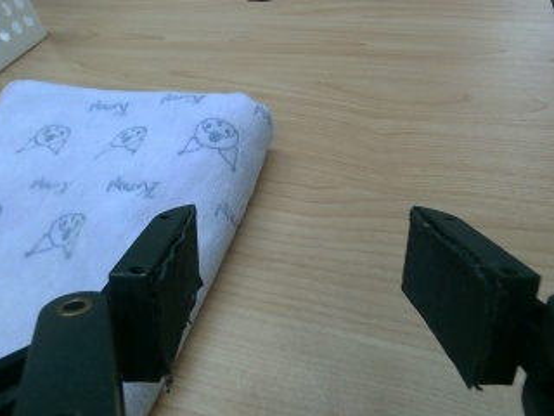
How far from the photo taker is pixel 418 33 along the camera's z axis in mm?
292

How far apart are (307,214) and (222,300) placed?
0.060 meters

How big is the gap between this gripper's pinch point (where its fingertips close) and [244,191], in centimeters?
7.0

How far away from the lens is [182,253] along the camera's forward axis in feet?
0.273

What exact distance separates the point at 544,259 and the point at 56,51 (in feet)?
1.301

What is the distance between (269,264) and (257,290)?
0.54 inches

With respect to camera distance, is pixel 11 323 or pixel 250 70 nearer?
pixel 11 323

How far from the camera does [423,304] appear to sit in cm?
9.0

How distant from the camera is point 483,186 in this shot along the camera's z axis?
0.190 metres

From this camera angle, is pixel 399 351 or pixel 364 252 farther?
pixel 364 252

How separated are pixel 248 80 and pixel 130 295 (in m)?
0.232

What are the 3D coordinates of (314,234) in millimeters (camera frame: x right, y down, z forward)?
(18, 13, 180)

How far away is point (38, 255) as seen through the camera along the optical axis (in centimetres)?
15.6

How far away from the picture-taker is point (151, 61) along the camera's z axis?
306 mm

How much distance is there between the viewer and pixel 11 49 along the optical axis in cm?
32.3

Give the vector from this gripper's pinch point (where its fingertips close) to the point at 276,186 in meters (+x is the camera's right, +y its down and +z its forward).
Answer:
(-0.007, -0.018, 0.090)

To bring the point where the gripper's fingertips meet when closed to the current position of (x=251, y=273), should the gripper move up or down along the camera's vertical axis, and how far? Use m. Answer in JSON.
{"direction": "down", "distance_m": 0.023}

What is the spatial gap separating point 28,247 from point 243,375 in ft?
0.352

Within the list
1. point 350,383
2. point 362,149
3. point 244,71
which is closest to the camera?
point 350,383

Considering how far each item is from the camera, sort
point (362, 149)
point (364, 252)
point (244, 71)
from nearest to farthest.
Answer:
point (364, 252) → point (362, 149) → point (244, 71)

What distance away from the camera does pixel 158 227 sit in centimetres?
8.6

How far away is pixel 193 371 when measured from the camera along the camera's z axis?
0.471 feet

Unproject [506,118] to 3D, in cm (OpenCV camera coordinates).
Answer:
(13.3, -5.2, 22.0)

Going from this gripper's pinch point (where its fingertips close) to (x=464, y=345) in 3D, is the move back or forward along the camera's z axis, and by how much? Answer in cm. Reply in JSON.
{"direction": "back", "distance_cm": 3.8}

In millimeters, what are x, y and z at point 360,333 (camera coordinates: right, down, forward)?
(33, 49, 148)

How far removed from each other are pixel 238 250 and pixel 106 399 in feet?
0.431

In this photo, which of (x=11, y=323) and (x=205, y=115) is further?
(x=205, y=115)
